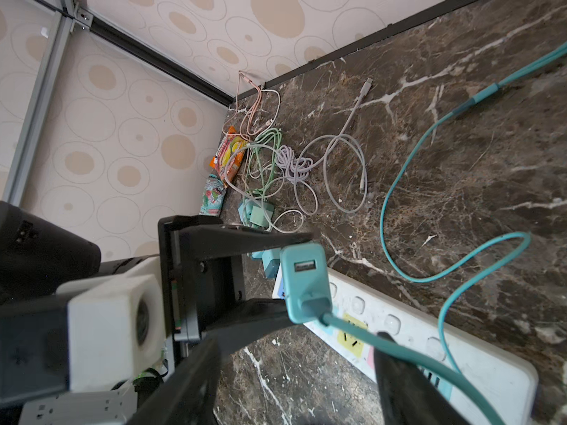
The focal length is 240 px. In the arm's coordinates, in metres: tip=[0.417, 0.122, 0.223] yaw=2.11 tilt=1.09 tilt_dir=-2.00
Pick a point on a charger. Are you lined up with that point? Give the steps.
Charger: pixel (304, 279)
Going straight down, the gripper lands at: (443, 322)
Gap right in the image ~ -0.020 m
Gap up in the image ~ 0.026 m
Image right, in the arm's axes = (cos(yaw), sin(yaw)) = (cos(2.11), sin(2.11)) = (-0.513, 0.858)
Image up, in the arm's axes = (-sin(yaw), cos(yaw)) = (-0.858, -0.513)
Move = gap right * image right + gap up * image up = -0.020 * (-0.513, 0.858) + 0.026 * (-0.858, -0.513) = (-0.012, -0.030) m
Goal = tip + move = (0.417, 0.122) + (-0.012, -0.030) = (0.405, 0.092) m
Distance to move = sqrt((-0.012)**2 + (-0.030)**2) = 0.032 m
Lined up (within 0.02 m)? 0.032 >= 0.02, so no
